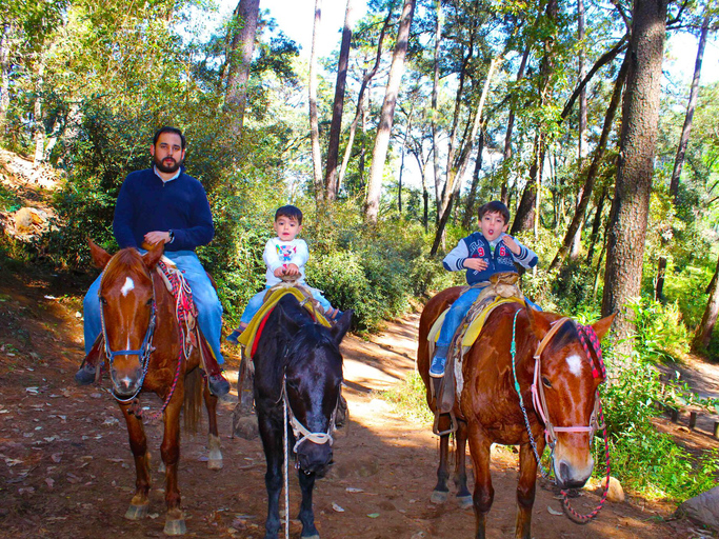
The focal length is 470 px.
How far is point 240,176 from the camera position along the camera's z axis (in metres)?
10.4

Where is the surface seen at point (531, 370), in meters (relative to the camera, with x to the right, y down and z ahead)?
(1.16, 0.68, 3.16)

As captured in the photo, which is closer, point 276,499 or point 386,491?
point 276,499

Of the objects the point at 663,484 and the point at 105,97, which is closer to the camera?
the point at 663,484

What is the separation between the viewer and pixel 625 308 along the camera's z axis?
262 inches

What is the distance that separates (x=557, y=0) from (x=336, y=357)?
1481 cm

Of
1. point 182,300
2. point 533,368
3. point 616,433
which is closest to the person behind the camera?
point 533,368

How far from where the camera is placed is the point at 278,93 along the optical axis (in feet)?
130

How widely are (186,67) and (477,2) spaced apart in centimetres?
2308

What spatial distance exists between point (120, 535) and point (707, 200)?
44.7 m

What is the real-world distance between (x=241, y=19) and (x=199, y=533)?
12492 mm

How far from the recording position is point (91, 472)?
4418 millimetres

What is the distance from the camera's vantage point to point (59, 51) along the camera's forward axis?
958cm

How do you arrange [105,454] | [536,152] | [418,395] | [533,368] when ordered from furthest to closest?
[536,152]
[418,395]
[105,454]
[533,368]

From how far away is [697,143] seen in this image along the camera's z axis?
101 ft

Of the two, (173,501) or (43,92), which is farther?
(43,92)

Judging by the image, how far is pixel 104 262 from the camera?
3488 mm

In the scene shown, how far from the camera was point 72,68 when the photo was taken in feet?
31.6

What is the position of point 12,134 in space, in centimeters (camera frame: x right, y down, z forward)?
(-928, -361, 1283)

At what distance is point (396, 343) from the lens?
14.7m

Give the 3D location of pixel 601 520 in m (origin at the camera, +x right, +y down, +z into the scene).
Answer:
(2.34, 2.43, 4.51)

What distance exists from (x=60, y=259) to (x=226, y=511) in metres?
7.20

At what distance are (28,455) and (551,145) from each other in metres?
13.3
